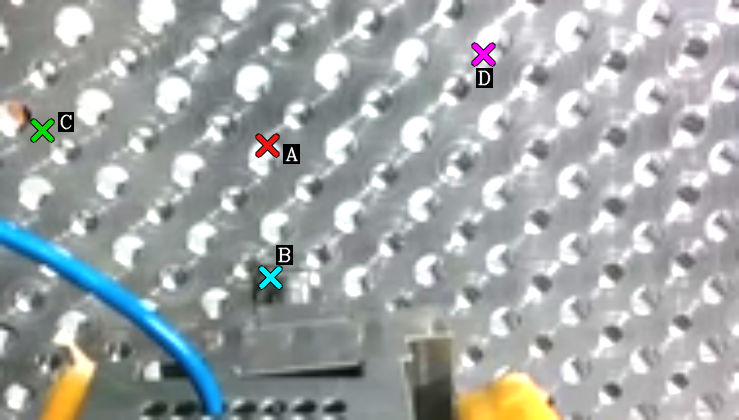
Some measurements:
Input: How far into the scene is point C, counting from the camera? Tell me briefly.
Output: The depth is 23.3 cm.
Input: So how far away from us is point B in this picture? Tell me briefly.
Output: It's roughly 25.5 cm from the lens.
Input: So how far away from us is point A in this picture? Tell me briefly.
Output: 24.3 cm.
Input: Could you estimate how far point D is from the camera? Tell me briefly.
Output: 24.2 cm from the camera.
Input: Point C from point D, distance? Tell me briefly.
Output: ~11.3 cm
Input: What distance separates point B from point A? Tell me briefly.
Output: I get 3.7 cm.
